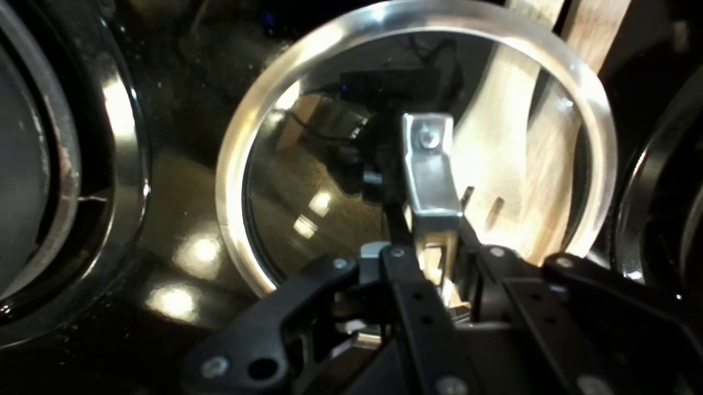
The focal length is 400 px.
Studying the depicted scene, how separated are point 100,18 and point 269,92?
7.1 cm

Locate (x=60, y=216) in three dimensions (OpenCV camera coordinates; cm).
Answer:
(-12.7, 0.8, 17.4)

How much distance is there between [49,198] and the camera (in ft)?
0.557

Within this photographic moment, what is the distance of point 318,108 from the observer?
0.583 ft

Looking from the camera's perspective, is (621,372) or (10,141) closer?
(621,372)

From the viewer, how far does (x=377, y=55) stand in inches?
6.49

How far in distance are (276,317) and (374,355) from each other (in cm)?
2.5

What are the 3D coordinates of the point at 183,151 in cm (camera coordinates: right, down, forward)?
(-7.7, -2.1, 18.3)

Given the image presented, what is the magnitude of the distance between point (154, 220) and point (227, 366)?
0.135 m

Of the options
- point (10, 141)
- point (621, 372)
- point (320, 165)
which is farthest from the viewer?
point (320, 165)

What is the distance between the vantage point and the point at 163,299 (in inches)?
8.39

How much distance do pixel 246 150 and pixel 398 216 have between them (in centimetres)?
6.8

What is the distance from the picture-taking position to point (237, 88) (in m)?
0.174

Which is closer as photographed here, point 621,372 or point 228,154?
point 621,372

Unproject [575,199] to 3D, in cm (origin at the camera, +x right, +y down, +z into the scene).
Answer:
(10.4, 0.1, 19.0)

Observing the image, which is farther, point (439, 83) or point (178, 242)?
point (178, 242)

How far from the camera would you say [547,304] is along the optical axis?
9.6 centimetres

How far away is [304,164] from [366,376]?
122 millimetres

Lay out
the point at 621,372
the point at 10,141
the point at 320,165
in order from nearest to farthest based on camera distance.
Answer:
the point at 621,372 → the point at 10,141 → the point at 320,165

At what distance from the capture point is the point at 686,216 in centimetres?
21.0

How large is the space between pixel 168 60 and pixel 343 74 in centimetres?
7.3

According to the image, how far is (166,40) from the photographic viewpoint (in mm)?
164

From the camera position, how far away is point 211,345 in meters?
0.088
